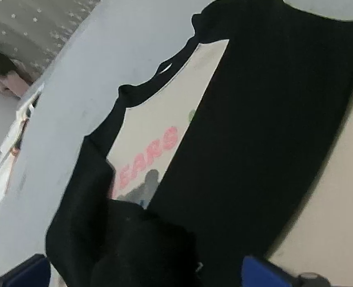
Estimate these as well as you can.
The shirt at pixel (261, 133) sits 20 centimeters from the camera.
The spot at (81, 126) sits 54 centimeters from the camera.
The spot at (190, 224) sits 21 centimeters from the camera.
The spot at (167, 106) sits 32 centimeters from the camera.
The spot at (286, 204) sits 16 centimeters from the camera.
